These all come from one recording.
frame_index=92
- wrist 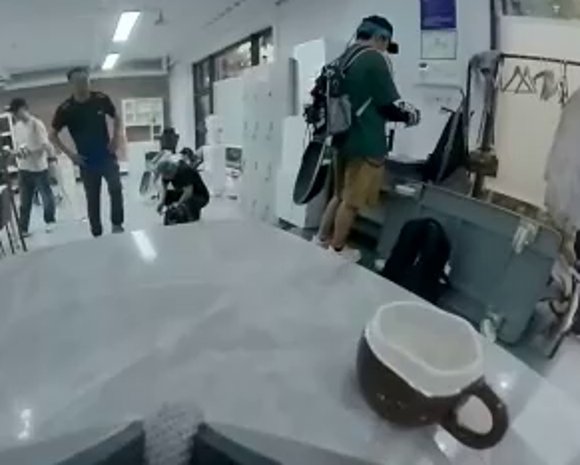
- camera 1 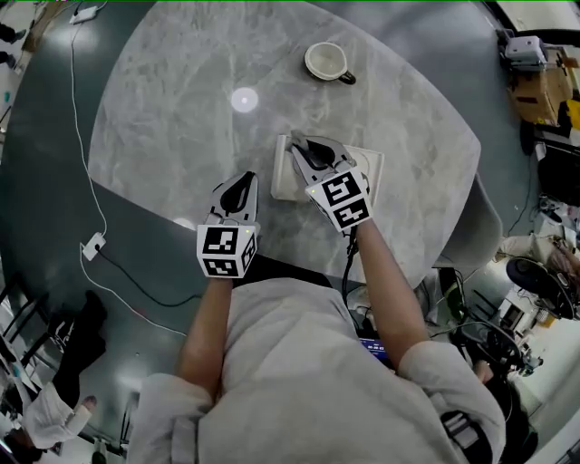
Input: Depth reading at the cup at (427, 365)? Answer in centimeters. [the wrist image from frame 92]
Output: 20.6 centimeters
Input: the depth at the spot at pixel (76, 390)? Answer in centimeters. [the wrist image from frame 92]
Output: 18.7 centimeters
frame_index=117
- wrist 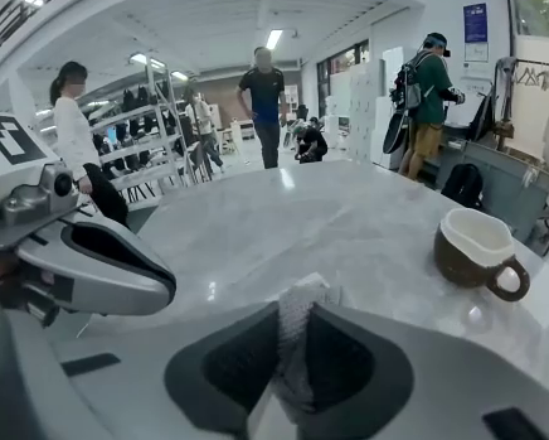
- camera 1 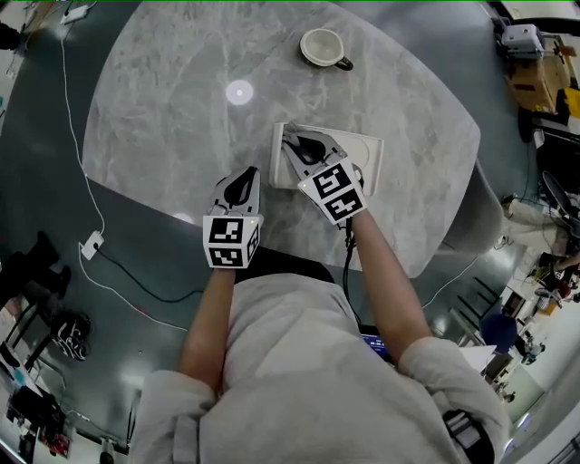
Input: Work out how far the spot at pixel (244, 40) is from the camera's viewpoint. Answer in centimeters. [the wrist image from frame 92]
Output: 423.9 centimeters
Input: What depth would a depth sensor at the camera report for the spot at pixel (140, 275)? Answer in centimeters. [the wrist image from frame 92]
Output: 38.3 centimeters
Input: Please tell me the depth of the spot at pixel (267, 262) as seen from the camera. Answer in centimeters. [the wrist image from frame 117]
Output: 26.1 centimeters
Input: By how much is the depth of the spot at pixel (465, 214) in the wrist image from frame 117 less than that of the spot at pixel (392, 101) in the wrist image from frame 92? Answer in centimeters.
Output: 164.0 centimeters
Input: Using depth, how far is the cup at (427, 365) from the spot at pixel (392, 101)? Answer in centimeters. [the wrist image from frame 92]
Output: 188.9 centimeters
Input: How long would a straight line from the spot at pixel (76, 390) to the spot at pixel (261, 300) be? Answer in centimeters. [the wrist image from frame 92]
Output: 23.7 centimeters
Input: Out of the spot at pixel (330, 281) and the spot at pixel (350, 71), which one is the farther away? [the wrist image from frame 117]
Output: The spot at pixel (350, 71)
